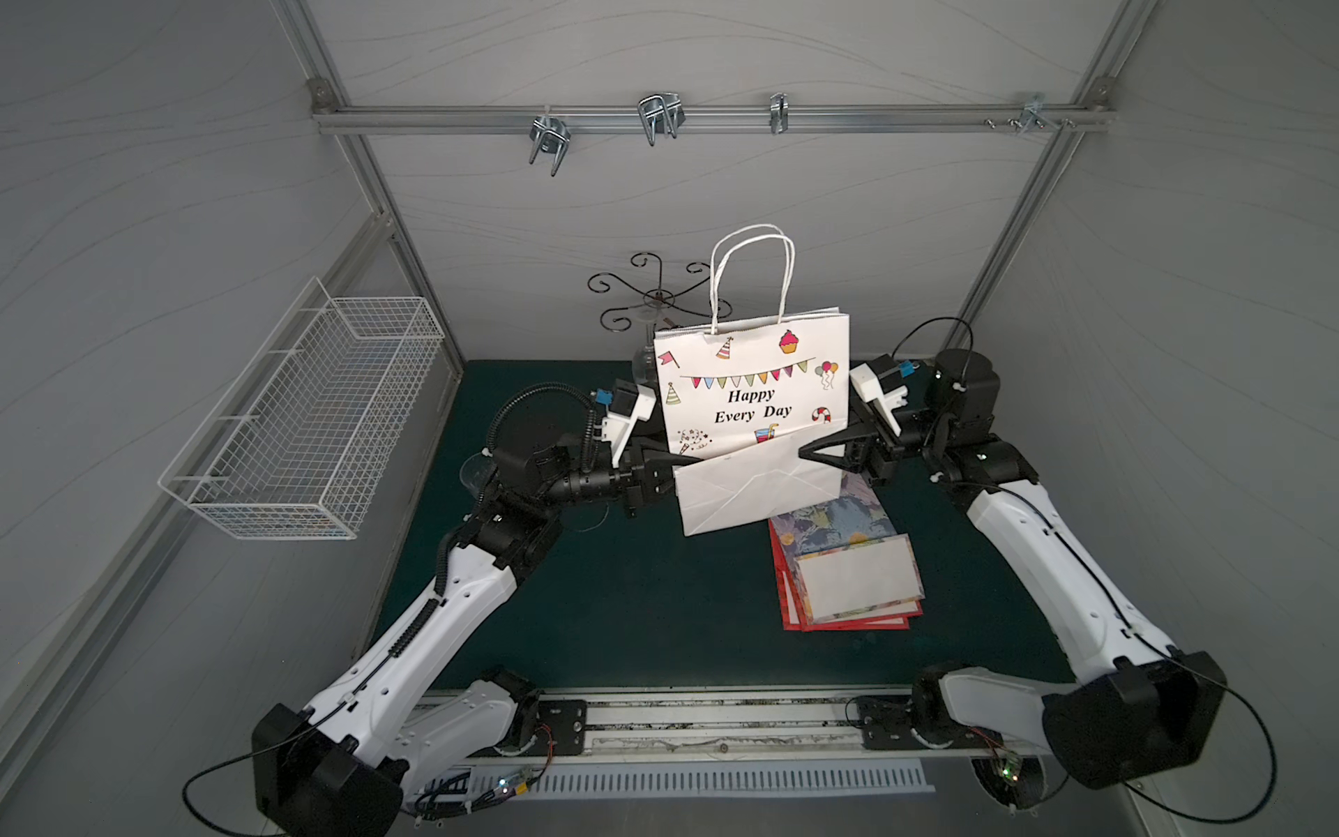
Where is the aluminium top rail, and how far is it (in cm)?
(673, 121), 74.3 cm
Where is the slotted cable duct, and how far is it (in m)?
(487, 780), 0.711 m
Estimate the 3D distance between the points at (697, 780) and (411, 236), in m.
1.060
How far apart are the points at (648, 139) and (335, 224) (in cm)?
54.5
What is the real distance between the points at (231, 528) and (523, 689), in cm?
39.2
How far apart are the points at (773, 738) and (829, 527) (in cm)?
34.9
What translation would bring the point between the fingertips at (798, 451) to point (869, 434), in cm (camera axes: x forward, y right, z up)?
-1.7, 7.8, 2.1
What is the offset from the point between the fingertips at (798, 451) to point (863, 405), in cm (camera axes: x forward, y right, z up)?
0.7, 8.0, 5.5
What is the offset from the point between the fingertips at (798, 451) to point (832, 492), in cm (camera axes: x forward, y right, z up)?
5.9, 5.8, -5.7
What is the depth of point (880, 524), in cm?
92.8
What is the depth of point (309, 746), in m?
0.425
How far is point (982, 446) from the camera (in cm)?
56.6
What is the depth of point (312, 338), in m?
0.735
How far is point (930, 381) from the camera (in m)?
0.584
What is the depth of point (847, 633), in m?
0.826
